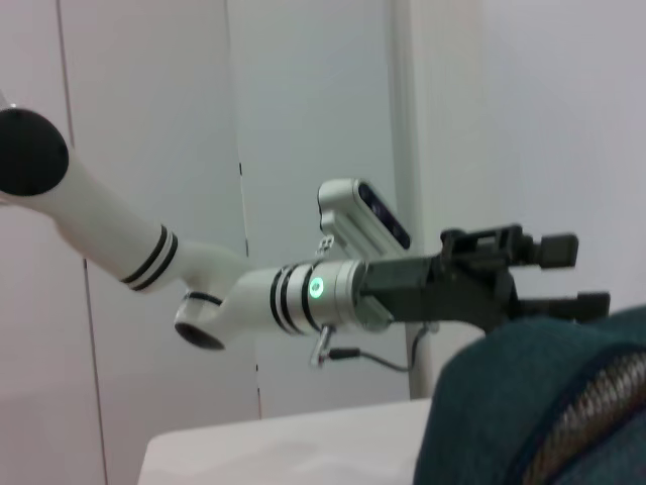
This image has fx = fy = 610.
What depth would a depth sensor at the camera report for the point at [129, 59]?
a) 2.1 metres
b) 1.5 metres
b) 1.5 metres
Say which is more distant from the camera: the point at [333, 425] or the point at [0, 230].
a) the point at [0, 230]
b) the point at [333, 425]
a) the point at [0, 230]
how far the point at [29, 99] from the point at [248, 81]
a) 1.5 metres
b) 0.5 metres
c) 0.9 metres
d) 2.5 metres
b) 0.5 metres
